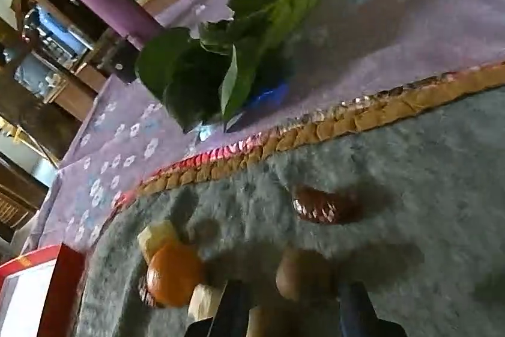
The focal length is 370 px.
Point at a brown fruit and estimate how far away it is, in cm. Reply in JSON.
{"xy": [305, 269], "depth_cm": 15.0}
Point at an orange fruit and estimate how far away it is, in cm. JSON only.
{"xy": [175, 269], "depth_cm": 18.6}
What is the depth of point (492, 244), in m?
0.127
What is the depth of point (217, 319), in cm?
9.6
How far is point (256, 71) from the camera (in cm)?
26.3
